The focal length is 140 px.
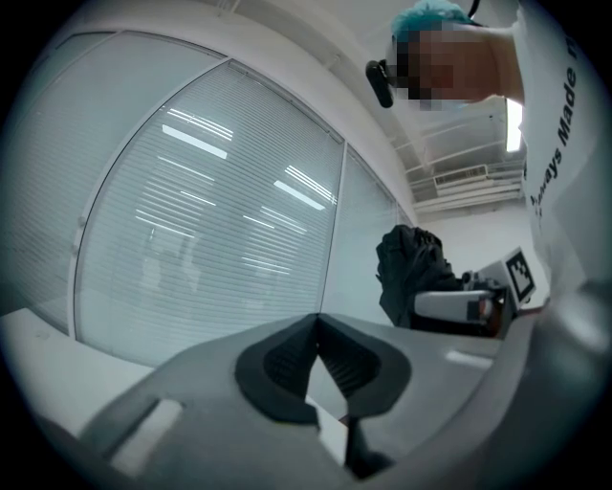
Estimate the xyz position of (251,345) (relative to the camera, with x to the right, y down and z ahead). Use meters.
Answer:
(-0.029, 0.050, 0.061)

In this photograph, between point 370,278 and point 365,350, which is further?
point 370,278

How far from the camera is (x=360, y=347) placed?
6.1cm

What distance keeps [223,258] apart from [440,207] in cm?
390.6

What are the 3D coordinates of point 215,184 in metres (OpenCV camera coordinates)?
(-0.461, -0.298, 0.616)

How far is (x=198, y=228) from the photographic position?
0.56 m

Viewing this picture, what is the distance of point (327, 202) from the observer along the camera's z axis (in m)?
1.10

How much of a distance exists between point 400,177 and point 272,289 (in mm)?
3013

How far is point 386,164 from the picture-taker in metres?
2.01

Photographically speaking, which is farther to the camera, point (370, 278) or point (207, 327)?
point (370, 278)

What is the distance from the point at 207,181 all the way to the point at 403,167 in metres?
3.64

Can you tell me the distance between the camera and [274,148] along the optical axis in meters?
0.83

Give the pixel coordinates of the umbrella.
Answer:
[409, 268]

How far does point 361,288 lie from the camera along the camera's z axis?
1.31m

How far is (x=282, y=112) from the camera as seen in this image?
0.88 metres

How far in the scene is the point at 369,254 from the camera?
1425 millimetres

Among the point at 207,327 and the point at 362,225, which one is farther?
the point at 362,225

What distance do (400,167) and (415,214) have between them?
46.44 inches
